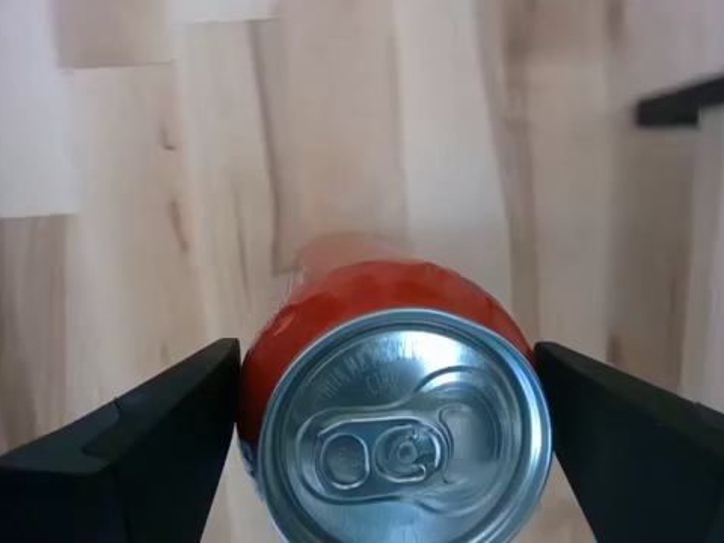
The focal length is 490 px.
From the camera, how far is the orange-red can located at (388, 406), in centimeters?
approx. 8.8 cm
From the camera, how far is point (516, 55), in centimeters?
approx. 19.9 cm
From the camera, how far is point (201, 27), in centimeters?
approx. 18.2 cm
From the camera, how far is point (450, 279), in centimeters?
approx. 9.6 cm
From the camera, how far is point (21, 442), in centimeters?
approx. 19.5 cm
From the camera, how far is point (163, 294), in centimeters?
approx. 19.4 cm
